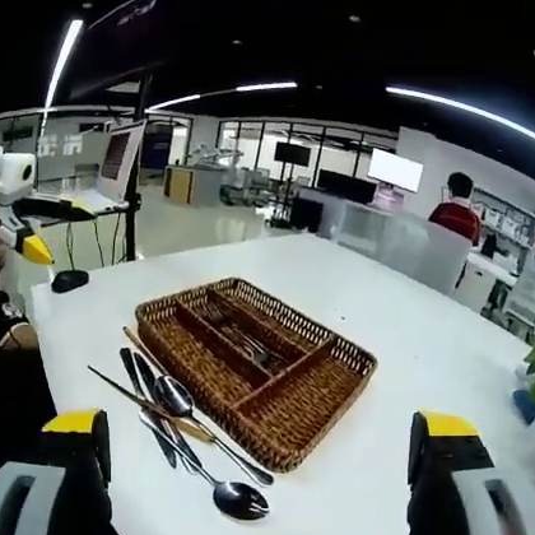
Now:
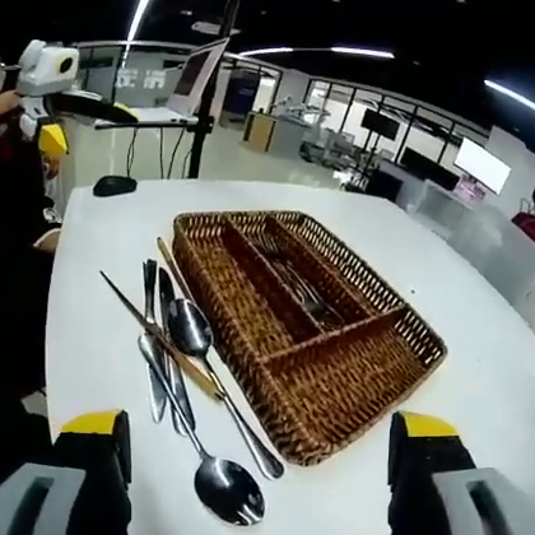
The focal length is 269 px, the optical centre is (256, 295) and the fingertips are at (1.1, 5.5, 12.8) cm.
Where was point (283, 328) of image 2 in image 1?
[242, 379]
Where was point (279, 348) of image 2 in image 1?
[243, 395]
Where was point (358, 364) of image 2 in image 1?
[307, 391]
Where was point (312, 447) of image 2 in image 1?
[285, 455]
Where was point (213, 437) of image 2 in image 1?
[216, 468]
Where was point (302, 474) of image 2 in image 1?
[287, 478]
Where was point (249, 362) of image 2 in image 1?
[225, 411]
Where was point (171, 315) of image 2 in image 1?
[159, 391]
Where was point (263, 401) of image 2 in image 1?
[242, 436]
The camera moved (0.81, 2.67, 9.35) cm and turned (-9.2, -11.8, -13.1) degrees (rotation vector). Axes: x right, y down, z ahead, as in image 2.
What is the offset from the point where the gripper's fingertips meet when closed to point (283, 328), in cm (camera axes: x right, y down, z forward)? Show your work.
Same point in image 1: (242, 379)
Lens distortion: small
With the camera's turn undone = (242, 379) rotated by (9.2, 11.8, 13.1) degrees = (284, 335)
Disparity in y = 335 - 328 = 7 px, too small to triangulate
Estimated depth: about 31.0 cm
Right of the camera = (x - centre x) * depth / focal length = (283 - 256) * 31.0 / 269 = 3.1 cm
Down from the camera = (y - centre y) * depth / focal length = (328 - 295) * 31.0 / 269 = 3.8 cm
From the fingertips = (right, down, depth) - fingertips = (3.1, 3.8, 31.0) - (1.1, 5.5, 12.8) = (2.0, -1.7, 18.2) cm
Would closing now pinch that exact spot? no
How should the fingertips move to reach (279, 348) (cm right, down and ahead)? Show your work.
Same point in image 1: (243, 395)
Lens distortion: small
With the camera's turn undone = (243, 395) rotated by (9.2, 11.8, 13.1) degrees = (281, 350)
Disparity in x = 281 - 279 = 2 px, too small to triangulate
Estimated depth: about 28.7 cm
Right of the camera = (x - centre x) * depth / focal length = (279 - 256) * 28.7 / 269 = 2.5 cm
Down from the camera = (y - centre y) * depth / focal length = (348 - 295) * 28.7 / 269 = 5.7 cm
From the fingertips = (right, down, depth) - fingertips = (2.5, 5.7, 28.7) - (1.1, 5.5, 12.8) = (1.4, 0.2, 15.9) cm
Would closing now pinch that exact spot? no
